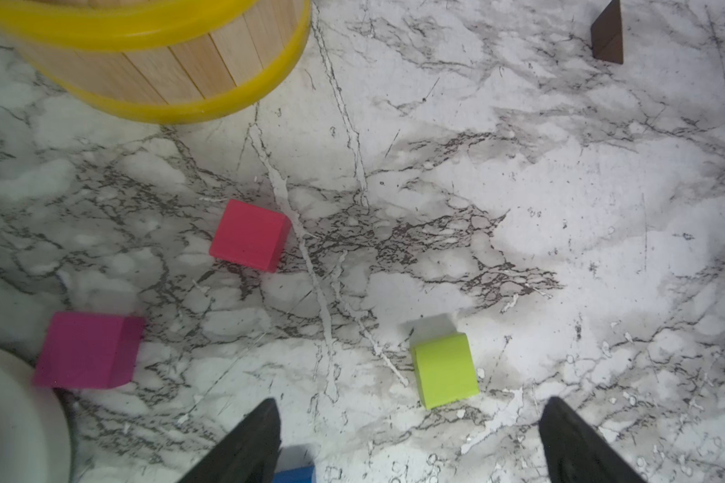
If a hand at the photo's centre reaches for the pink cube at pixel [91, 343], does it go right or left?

left

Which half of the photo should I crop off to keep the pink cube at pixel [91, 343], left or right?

right

